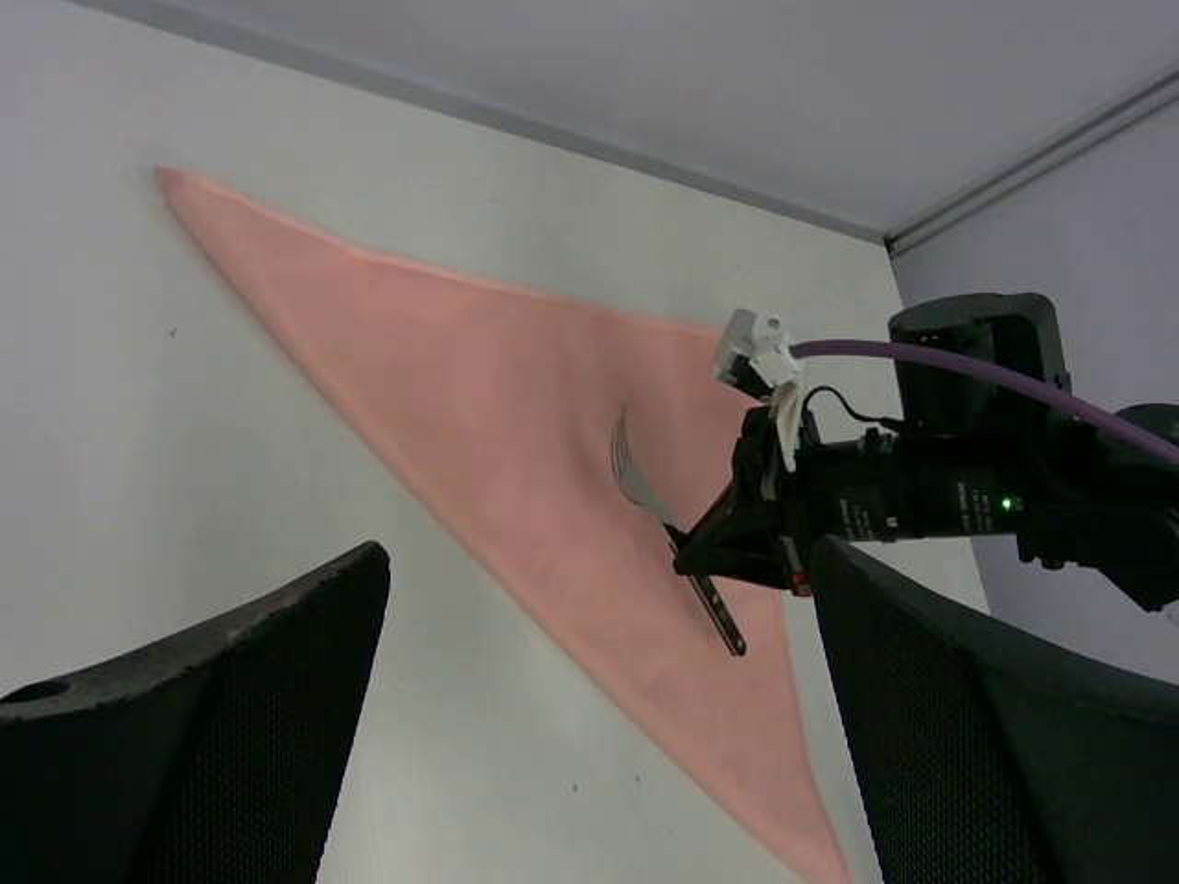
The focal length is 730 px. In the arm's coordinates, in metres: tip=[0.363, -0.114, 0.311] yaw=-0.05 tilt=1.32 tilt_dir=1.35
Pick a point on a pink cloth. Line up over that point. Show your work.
Pink cloth: pixel (485, 387)
Going straight down, the gripper lands at: (281, 663)
Error right in the image: about 0.104 m
Error up in the image: about 0.188 m
Image right, in the arm's axes = (cos(yaw), sin(yaw)) = (cos(-0.05), sin(-0.05)) = (0.999, -0.050)
Image up, in the arm's axes = (-sin(yaw), cos(yaw)) = (0.050, 0.999)
Move = error right * image right + error up * image up = 0.104 * (0.999, -0.050) + 0.188 * (0.050, 0.999) = (0.113, 0.183) m
Target = tip + move = (0.363, -0.114) + (0.113, 0.183) = (0.476, 0.069) m
Length of the move = sqrt(0.113^2 + 0.183^2) = 0.215 m
Lined up already (within 0.02 m)? 0.215 >= 0.02, so no
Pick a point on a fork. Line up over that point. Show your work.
Fork: pixel (636, 488)
Going straight down, the gripper lands at: (281, 663)
Error right in the image: about 0.230 m
Error up in the image: about 0.138 m
Image right, in the arm's axes = (cos(yaw), sin(yaw)) = (cos(-0.05), sin(-0.05)) = (0.999, -0.050)
Image up, in the arm's axes = (-sin(yaw), cos(yaw)) = (0.050, 0.999)
Move = error right * image right + error up * image up = 0.230 * (0.999, -0.050) + 0.138 * (0.050, 0.999) = (0.237, 0.126) m
Target = tip + move = (0.363, -0.114) + (0.237, 0.126) = (0.600, 0.012) m
Length of the move = sqrt(0.237^2 + 0.126^2) = 0.268 m
Lined up already (within 0.02 m)? 0.268 >= 0.02, so no
